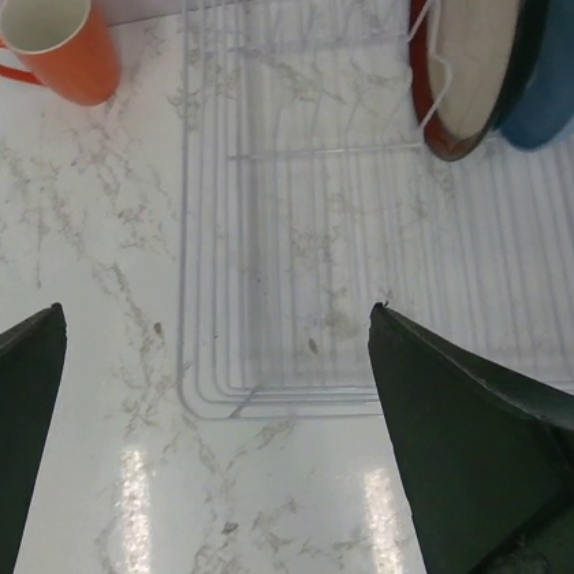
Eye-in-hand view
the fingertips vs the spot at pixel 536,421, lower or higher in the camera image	higher
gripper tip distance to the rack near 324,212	324 mm
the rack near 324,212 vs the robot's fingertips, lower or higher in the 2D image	higher
